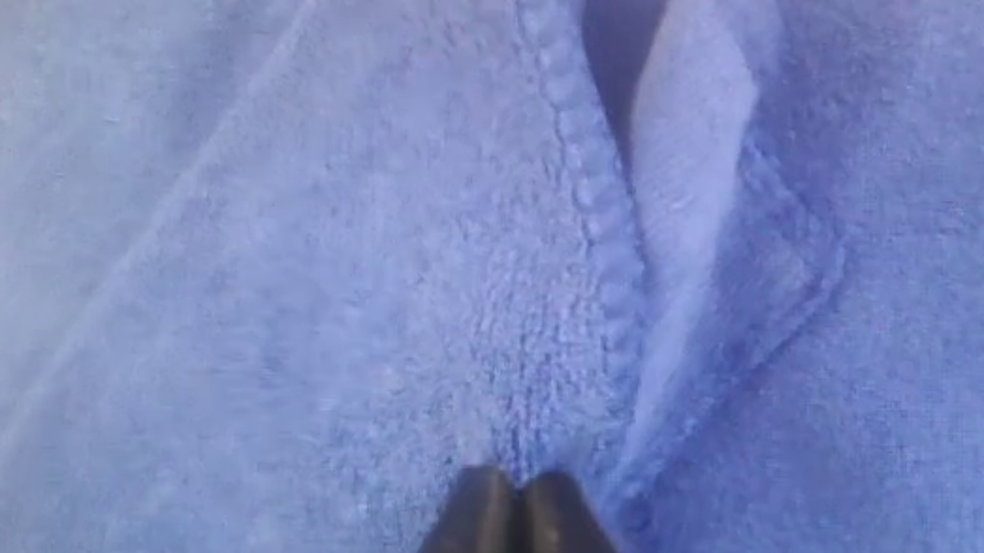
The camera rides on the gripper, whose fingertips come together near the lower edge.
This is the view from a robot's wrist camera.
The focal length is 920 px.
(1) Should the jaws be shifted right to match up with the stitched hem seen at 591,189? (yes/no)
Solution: Yes.
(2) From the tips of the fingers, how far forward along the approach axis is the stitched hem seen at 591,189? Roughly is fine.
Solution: 0.03 m or so.
